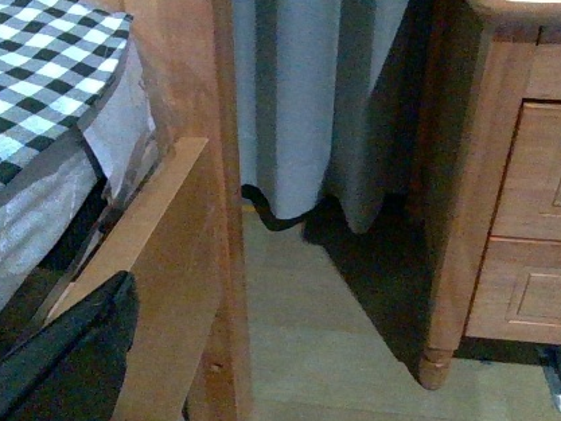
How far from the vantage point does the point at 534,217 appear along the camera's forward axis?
1.644ft

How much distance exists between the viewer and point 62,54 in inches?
11.63

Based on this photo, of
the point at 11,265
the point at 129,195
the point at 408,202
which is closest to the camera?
the point at 11,265

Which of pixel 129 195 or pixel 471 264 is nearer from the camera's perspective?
pixel 129 195

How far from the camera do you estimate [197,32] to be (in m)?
0.355

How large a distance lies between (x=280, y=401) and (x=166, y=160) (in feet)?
1.375

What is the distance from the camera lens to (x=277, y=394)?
0.687 m

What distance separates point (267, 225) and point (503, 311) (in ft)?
1.571

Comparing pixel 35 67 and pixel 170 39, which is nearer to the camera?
pixel 35 67

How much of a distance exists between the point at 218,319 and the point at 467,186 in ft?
0.858

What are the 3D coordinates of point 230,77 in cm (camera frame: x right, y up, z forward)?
(-3.9, 10.6, 42.4)

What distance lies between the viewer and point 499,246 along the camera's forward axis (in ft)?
1.728

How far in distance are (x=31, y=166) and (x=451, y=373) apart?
24.09 inches

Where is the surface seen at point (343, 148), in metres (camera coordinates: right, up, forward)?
(0.104, 0.101, 0.871)

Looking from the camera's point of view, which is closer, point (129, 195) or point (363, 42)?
point (129, 195)

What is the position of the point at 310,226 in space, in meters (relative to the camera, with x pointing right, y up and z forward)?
(0.054, -0.028, 0.967)

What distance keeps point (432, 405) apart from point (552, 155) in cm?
35.7

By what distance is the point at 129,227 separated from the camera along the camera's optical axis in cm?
30.0

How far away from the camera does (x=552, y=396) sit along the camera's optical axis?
66.8cm

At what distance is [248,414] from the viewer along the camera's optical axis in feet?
2.117

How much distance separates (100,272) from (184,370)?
0.434ft

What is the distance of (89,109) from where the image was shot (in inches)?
11.01

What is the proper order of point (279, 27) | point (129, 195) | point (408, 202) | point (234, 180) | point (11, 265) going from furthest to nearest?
point (408, 202) > point (279, 27) > point (234, 180) > point (129, 195) > point (11, 265)
